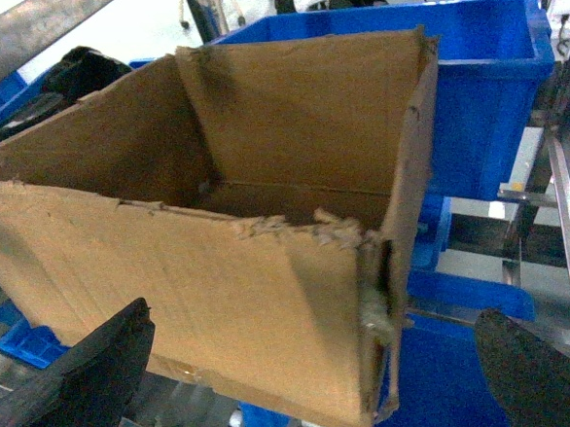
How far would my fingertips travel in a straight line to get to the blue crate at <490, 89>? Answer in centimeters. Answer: 41.9 centimeters
